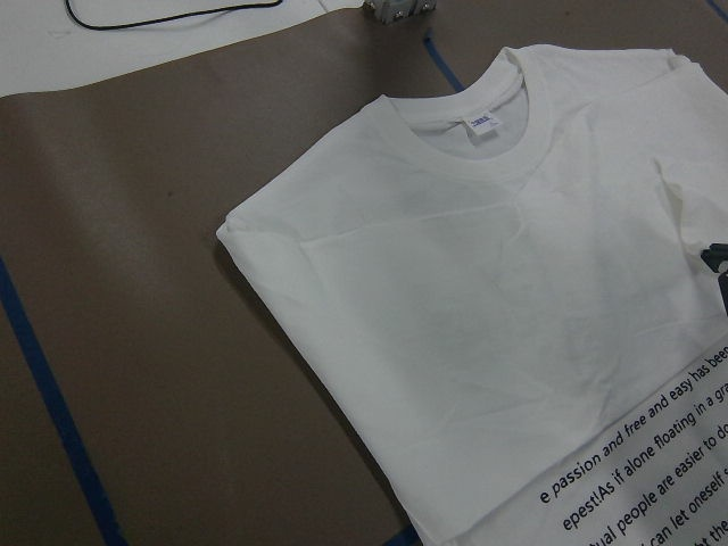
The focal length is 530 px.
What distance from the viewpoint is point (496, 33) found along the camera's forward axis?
53.4cm

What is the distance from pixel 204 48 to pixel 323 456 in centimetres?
46.8

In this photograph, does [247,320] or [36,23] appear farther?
[36,23]

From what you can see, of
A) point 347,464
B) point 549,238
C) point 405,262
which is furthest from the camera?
point 549,238

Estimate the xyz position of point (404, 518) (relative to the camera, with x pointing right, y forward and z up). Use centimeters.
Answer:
(2.5, 33.0, -15.1)

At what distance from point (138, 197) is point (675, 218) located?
0.451 m

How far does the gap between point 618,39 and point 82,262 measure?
0.569 meters

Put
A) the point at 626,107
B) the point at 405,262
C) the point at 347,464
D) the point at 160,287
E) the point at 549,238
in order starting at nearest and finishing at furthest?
the point at 347,464 → the point at 160,287 → the point at 405,262 → the point at 549,238 → the point at 626,107

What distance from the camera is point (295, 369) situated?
354 millimetres

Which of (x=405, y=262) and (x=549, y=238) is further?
(x=549, y=238)

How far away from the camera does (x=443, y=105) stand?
478 mm

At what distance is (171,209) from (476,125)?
0.887ft

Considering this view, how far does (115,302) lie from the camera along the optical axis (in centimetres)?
34.8

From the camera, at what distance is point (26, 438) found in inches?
12.01

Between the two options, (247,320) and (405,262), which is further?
(405,262)

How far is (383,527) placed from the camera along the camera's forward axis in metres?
0.325

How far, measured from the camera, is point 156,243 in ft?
1.213

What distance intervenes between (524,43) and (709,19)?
27.2cm

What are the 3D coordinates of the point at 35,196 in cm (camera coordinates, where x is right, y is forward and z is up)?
(-22.7, 36.5, 5.5)

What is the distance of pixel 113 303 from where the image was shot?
13.66 inches

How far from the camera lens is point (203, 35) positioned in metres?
0.591

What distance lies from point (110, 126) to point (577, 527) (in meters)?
0.436

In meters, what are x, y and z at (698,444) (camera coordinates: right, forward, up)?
(0.248, 0.391, -0.125)
